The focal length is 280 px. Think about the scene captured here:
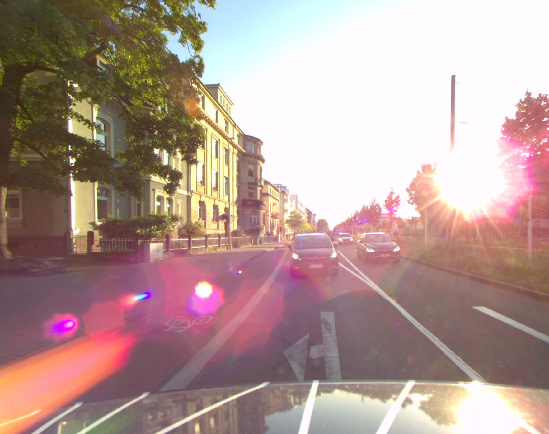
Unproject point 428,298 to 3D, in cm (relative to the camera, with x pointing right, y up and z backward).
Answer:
(387, -202, -647)

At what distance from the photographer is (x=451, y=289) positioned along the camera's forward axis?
24.2 feet

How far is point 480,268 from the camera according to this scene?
28.4 ft

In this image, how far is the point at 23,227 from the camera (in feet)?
51.5

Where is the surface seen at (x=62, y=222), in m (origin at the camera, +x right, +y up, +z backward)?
(-9.94, -0.34, -15.30)

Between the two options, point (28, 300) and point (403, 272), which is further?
point (403, 272)

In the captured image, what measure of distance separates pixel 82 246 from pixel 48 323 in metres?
12.0

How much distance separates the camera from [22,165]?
42.8 ft

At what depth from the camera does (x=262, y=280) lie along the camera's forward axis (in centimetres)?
1079

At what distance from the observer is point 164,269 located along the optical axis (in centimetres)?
1353

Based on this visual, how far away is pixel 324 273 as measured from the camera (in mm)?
9828

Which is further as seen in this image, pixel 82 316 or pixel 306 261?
pixel 306 261

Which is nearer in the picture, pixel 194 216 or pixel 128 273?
pixel 128 273

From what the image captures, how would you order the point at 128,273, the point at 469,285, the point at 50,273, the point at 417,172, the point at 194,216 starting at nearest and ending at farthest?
the point at 469,285, the point at 50,273, the point at 128,273, the point at 417,172, the point at 194,216

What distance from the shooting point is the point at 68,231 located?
608 inches

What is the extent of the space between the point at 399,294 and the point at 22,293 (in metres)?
10.0

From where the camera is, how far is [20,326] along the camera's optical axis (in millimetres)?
5675

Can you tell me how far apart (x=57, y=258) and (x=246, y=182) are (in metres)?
31.0

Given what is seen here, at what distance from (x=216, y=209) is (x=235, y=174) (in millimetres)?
8034

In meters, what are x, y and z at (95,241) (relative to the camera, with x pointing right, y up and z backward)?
(-8.42, -1.26, -15.03)

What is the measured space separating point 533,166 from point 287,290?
8.59 meters

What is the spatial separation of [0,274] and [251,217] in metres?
34.4

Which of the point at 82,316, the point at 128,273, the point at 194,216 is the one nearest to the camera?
the point at 82,316
